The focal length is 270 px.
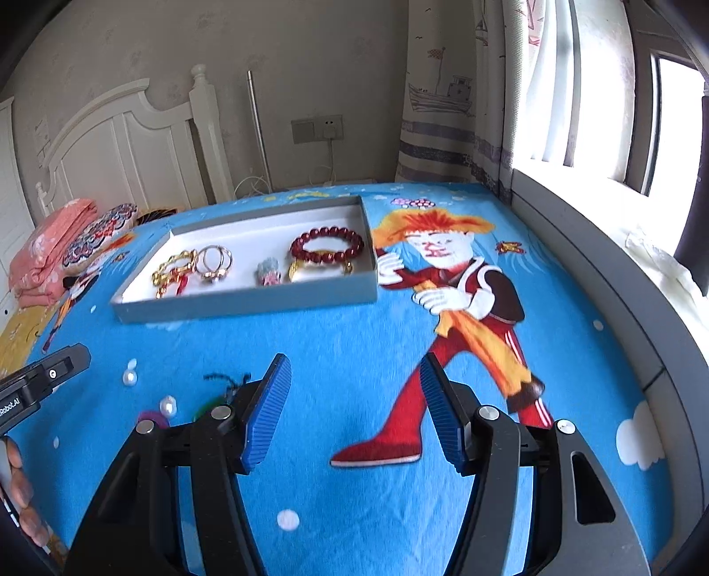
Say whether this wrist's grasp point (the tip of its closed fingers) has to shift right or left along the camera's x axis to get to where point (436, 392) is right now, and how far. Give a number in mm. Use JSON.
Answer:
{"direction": "right", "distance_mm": 29}

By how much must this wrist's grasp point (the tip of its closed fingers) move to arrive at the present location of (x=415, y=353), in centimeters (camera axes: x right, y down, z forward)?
(4.1, 0.6, 5.8)

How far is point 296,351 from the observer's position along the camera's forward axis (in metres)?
0.196

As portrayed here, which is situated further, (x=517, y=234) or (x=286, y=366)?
(x=517, y=234)

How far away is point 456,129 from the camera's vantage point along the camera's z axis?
0.510 meters

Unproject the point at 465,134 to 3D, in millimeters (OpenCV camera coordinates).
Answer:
(248, -363, 513)

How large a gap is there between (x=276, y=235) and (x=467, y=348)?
25.8 centimetres

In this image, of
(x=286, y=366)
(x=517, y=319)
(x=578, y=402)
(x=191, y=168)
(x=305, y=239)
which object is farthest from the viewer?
(x=191, y=168)

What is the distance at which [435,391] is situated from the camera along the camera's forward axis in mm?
95

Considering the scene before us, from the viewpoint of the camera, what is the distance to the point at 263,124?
2.547 feet

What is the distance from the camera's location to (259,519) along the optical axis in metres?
0.105

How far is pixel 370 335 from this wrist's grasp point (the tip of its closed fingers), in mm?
74

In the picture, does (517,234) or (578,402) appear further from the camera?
(517,234)

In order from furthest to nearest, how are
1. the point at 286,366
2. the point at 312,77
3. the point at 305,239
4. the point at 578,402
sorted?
the point at 312,77 > the point at 305,239 > the point at 578,402 > the point at 286,366

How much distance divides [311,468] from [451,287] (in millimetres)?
185

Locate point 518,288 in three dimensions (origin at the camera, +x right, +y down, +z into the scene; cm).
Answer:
(15.4, -0.5, 22.7)

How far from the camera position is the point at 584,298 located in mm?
207

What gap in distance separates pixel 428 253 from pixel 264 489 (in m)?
0.254

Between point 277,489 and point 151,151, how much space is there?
118.8cm

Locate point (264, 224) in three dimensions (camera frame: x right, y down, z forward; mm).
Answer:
(-123, -92, 344)

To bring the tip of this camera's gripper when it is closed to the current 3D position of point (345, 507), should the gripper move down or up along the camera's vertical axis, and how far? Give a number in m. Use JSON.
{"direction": "down", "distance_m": 0.077}

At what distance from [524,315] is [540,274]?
7.3 cm

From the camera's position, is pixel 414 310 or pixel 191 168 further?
pixel 191 168

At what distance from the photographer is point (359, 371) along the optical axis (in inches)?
7.10

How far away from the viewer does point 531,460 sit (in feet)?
0.192

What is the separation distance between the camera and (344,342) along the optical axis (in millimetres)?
200

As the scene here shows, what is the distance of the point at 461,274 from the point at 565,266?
142 millimetres
